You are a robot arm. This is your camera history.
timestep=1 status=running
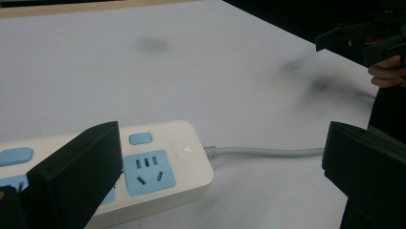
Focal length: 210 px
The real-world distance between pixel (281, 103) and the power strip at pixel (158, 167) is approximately 0.222 m.
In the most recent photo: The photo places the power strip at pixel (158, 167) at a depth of 0.165 m.
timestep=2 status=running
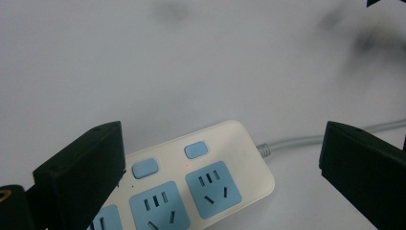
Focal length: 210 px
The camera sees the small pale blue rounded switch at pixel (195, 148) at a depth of 0.175 m.
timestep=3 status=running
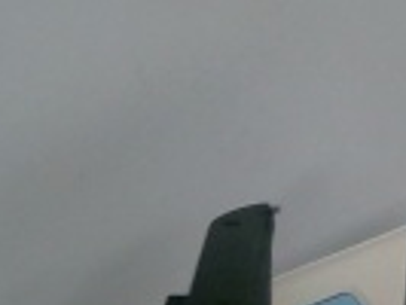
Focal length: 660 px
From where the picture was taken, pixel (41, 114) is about 0.211 m away.
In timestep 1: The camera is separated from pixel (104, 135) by 0.075 m.
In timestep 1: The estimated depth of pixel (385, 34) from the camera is 0.290 m.
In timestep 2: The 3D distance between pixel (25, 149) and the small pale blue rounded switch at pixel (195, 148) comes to 0.150 m.
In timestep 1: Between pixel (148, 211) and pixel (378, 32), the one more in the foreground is pixel (148, 211).
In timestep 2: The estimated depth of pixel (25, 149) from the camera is 0.181 m.
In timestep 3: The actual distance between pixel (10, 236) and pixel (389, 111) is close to 0.123 m.
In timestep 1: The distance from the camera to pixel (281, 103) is 0.314 m.
